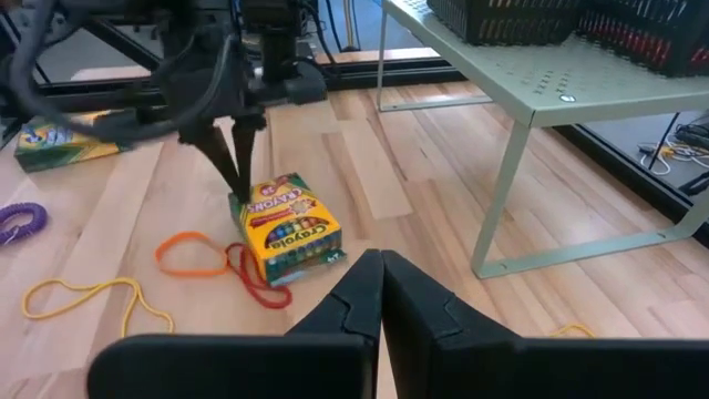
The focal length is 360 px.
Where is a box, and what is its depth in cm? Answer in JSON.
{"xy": [289, 226], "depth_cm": 30.8}
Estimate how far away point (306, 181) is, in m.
0.404
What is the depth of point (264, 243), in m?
0.295
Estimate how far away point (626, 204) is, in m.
0.380
